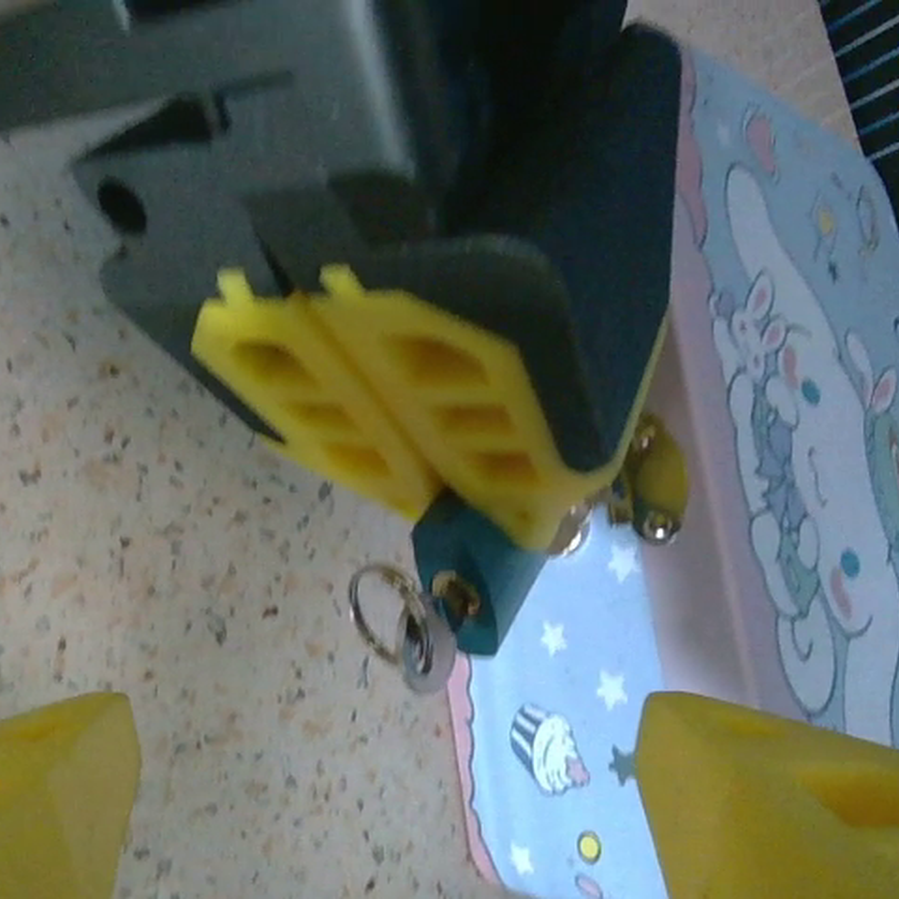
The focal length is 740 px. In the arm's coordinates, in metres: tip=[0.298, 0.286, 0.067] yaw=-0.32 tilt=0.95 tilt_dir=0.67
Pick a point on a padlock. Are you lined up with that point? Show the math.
Padlock: pixel (480, 585)
Where the gripper would land if lowered straight down: (200, 712)
Gap right in the picture ~ 0.013 m
Gap up in the picture ~ 0.018 m
Picture right, in the arm's axes = (cos(yaw), sin(yaw)) = (cos(-0.32), sin(-0.32)) = (0.949, -0.315)
Picture up, in the arm's axes = (-sin(yaw), cos(yaw)) = (0.315, 0.949)
Move = gap right * picture right + gap up * picture up = 0.013 * (0.949, -0.315) + 0.018 * (0.315, 0.949) = (0.018, 0.013) m
New position = tip + move = (0.298, 0.286) + (0.018, 0.013) = (0.316, 0.299) m
Length of the move = sqrt(0.018**2 + 0.013**2) = 0.022 m
Lined up (within 0.02 m)? 0.022 >= 0.02, so no
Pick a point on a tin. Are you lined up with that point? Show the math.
Tin: pixel (785, 487)
Where the gripper would land if lowered straight down: (200, 712)
Gap right in the picture ~ 0.078 m
Gap up in the picture ~ 0.038 m
Picture right, in the arm's axes = (cos(yaw), sin(yaw)) = (cos(-0.32), sin(-0.32)) = (0.949, -0.315)
Picture up, in the arm's axes = (-sin(yaw), cos(yaw)) = (0.315, 0.949)
Move = gap right * picture right + gap up * picture up = 0.078 * (0.949, -0.315) + 0.038 * (0.315, 0.949) = (0.086, 0.011) m
New position = tip + move = (0.298, 0.286) + (0.086, 0.011) = (0.384, 0.297) m
Length of the move = sqrt(0.086**2 + 0.011**2) = 0.087 m
Lined up (within 0.02 m)? 0.087 >= 0.02, so no
